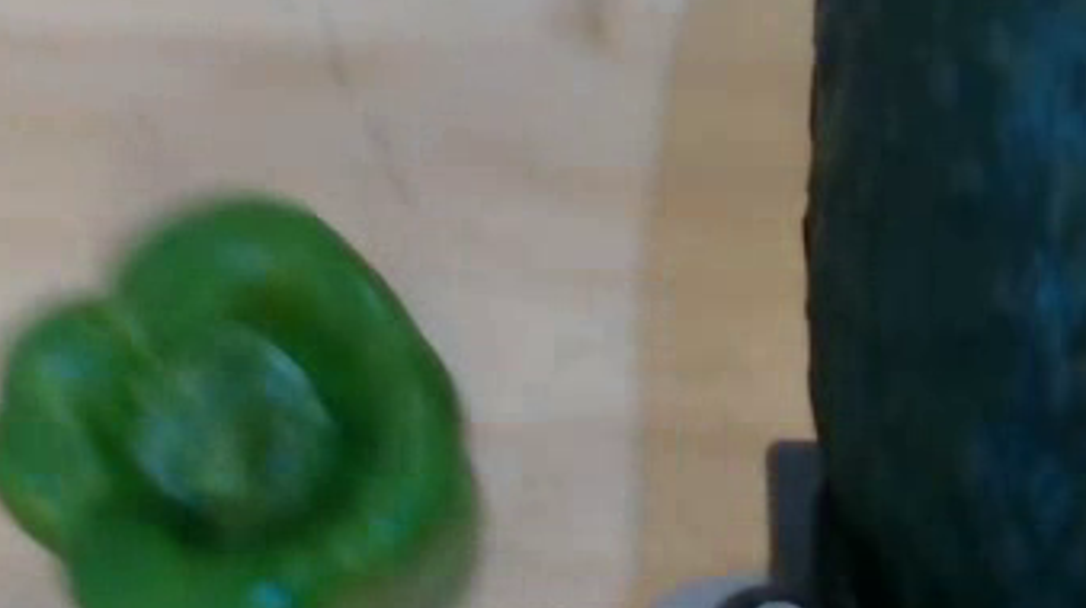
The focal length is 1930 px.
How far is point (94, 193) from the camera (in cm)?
37.0
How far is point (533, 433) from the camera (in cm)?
35.2
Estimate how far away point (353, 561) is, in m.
0.27
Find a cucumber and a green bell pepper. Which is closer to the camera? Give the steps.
Cucumber: pixel (1004, 248), depth ≈ 14.0 cm
Green bell pepper: pixel (222, 433), depth ≈ 28.3 cm
Comparison: 14.0 < 28.3
Closer to the camera: cucumber
